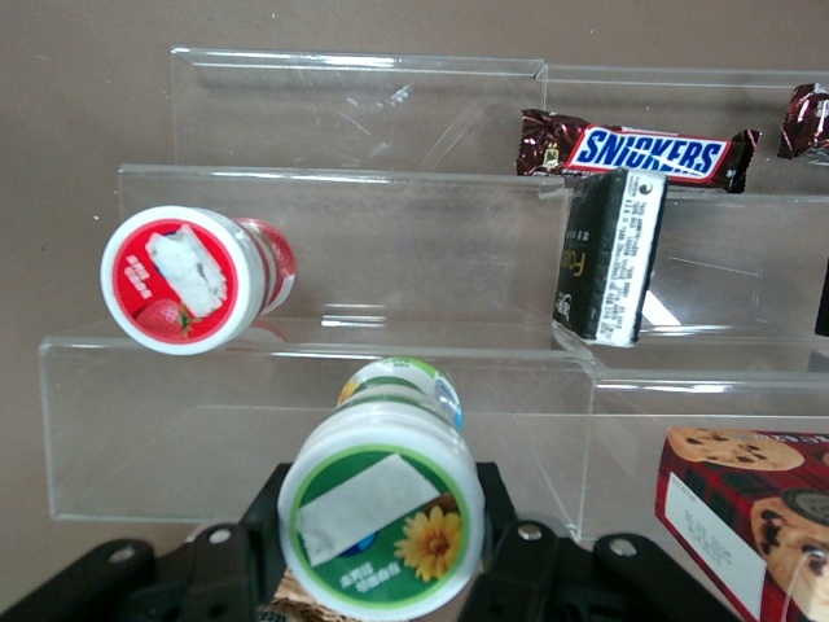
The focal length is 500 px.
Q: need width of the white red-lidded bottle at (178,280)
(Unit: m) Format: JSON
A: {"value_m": 0.052}
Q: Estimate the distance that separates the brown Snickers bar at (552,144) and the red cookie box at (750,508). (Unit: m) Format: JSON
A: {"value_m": 0.219}
